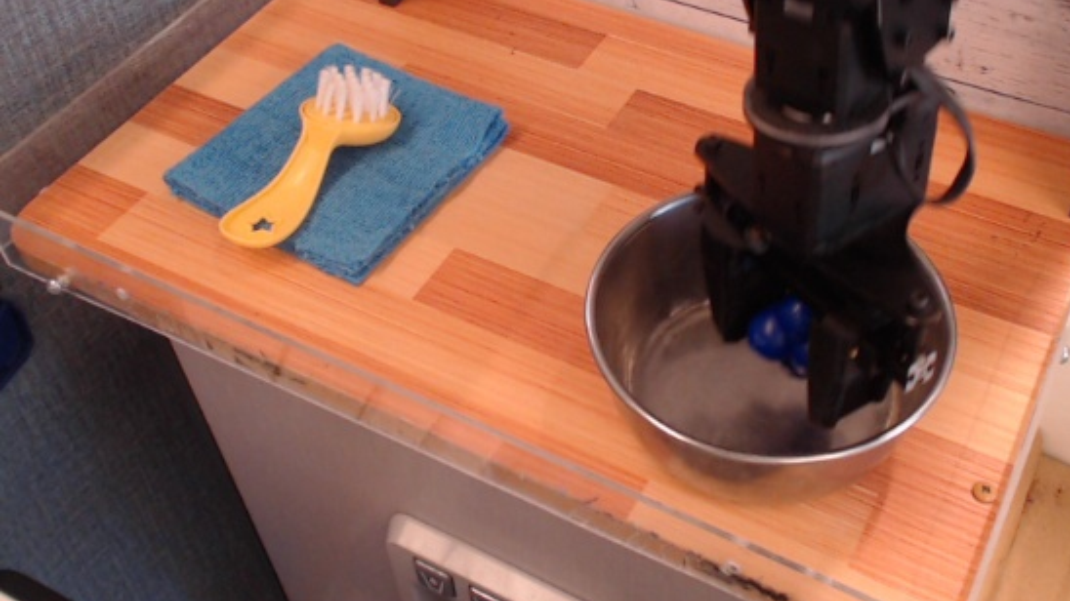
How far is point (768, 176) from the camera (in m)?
0.343
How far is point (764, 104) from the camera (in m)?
0.323
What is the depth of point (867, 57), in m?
0.309
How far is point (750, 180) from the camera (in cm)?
37.0
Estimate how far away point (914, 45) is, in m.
0.310
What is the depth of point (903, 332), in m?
0.331
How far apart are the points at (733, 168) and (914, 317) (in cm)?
8.1
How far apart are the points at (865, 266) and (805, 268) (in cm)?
3.0
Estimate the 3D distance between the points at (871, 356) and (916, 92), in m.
0.077
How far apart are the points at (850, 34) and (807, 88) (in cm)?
2.2
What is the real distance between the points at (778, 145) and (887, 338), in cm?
6.4
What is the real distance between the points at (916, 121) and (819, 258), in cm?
4.7
